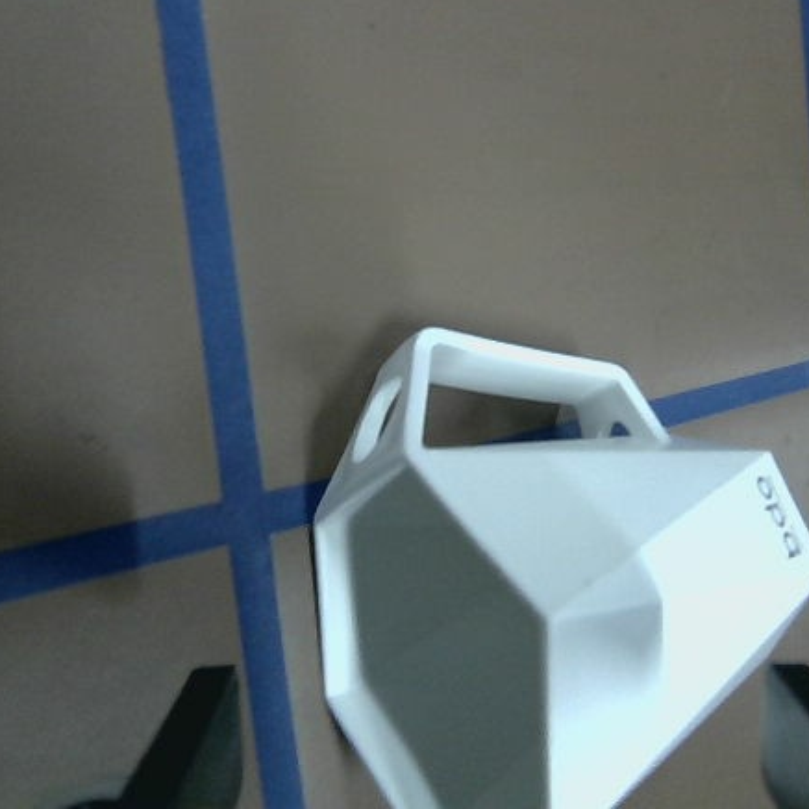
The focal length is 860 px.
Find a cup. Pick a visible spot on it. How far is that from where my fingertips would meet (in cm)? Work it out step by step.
Where the fingertips would meet: at (504, 675), depth ~ 16.0 cm
Cup: at (582, 606), depth ~ 15.6 cm
Forward = object depth - fingertip depth = 15.6 - 16.0 = -0.4 cm
Right of the fingertips ~ 1.4 cm
Down from the fingertips ~ -1.4 cm
Straight-line distance = sqrt(forward**2 + right**2 + down**2) = sqrt((-0.4)**2 + 1.4**2 + (-1.4)**2) = 2.0 cm
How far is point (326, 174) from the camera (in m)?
0.209
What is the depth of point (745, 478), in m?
0.202
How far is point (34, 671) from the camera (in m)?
0.174
